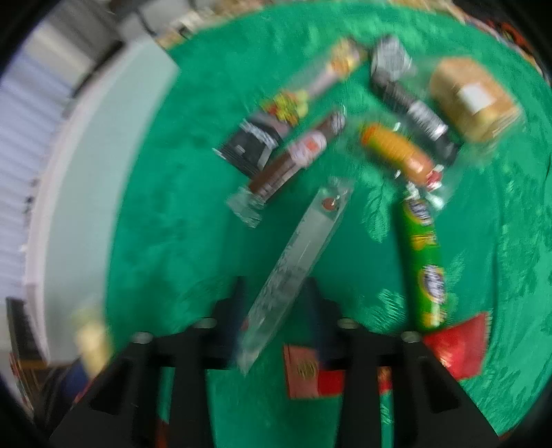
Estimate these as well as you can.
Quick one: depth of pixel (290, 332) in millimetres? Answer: 134 millimeters
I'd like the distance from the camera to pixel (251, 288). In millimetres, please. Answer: 153 millimeters
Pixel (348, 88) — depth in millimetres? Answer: 167 millimeters
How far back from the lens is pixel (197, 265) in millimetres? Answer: 172 millimeters
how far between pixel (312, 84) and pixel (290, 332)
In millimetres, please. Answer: 208 millimeters
